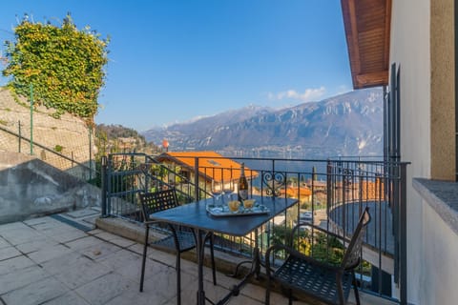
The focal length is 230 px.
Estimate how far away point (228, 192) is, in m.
2.100
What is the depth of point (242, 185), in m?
1.952
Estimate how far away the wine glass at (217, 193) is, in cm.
206.3
